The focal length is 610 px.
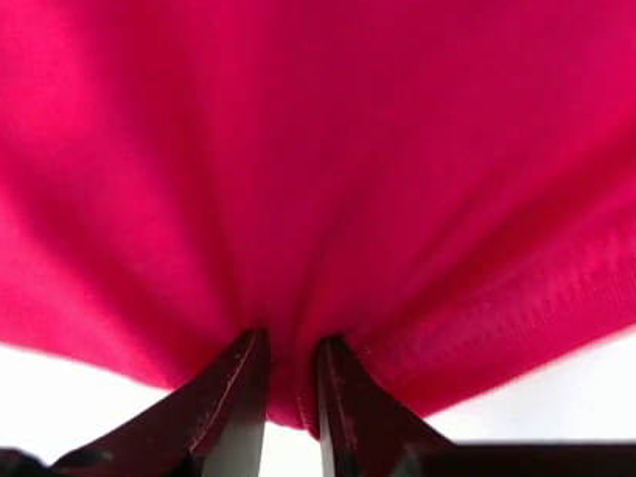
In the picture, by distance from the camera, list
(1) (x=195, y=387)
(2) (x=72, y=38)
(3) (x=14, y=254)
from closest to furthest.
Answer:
(1) (x=195, y=387) < (2) (x=72, y=38) < (3) (x=14, y=254)

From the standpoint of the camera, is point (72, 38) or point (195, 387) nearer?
point (195, 387)

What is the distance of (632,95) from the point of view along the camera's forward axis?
0.386ft

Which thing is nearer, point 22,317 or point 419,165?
point 419,165

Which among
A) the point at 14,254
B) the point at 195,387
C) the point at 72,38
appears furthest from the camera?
the point at 14,254

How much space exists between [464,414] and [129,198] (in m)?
0.10

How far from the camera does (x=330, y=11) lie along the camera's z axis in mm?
114

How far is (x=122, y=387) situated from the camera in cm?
16.0

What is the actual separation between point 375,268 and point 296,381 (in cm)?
3.6

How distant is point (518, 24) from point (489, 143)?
23 millimetres

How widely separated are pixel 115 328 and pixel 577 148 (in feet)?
0.36

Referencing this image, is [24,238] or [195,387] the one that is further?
[24,238]

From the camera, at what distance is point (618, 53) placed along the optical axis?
0.12 meters

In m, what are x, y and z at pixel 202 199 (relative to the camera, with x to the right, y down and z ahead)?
(-0.025, -0.008, 0.135)

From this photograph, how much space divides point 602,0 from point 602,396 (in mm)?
93

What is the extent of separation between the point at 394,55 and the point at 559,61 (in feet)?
0.10

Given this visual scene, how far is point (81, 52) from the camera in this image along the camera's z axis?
4.86 inches

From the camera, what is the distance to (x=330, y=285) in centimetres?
13.5

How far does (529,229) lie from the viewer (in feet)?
0.43

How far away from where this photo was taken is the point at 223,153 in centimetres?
12.9

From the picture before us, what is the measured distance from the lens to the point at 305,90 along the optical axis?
4.75 inches

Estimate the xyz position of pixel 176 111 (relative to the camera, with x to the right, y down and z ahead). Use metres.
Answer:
(-0.029, -0.026, 0.127)

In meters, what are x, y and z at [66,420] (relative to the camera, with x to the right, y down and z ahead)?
(-0.071, 0.051, 0.167)
